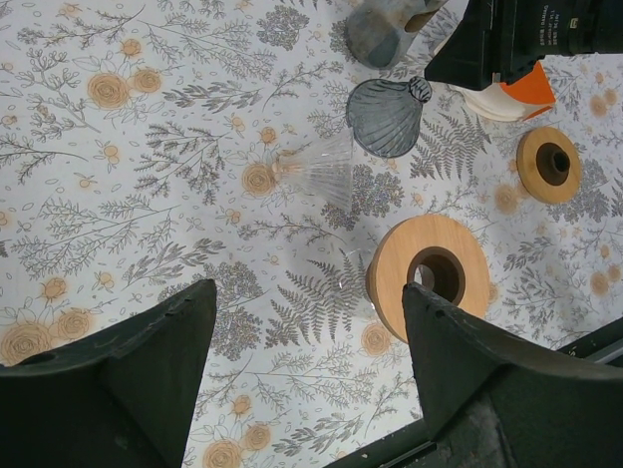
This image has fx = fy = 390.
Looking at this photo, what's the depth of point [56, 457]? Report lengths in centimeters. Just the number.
6.1
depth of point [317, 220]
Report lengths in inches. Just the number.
18.5
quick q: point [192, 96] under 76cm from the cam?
yep
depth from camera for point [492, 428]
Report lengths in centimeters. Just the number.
7.4
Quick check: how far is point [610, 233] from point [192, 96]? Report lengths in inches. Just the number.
26.6
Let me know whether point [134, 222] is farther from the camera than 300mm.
yep
